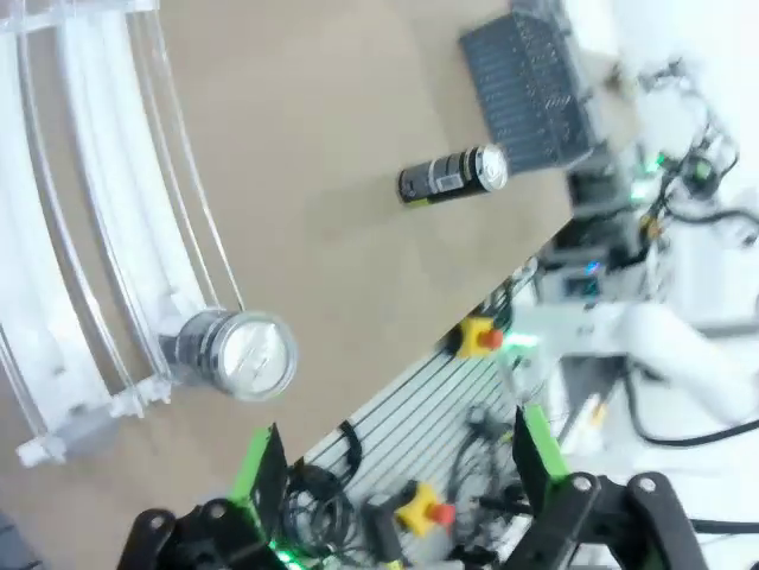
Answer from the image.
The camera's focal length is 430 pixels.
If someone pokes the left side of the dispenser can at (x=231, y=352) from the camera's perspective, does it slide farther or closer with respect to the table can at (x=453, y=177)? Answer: closer
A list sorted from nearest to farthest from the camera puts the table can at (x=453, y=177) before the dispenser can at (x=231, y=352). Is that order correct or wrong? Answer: wrong
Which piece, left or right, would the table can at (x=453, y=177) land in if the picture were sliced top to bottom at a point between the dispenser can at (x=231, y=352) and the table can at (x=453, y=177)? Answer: right
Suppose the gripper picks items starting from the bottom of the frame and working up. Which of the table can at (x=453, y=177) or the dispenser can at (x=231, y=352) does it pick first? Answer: the dispenser can
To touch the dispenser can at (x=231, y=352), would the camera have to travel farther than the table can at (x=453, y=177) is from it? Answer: no
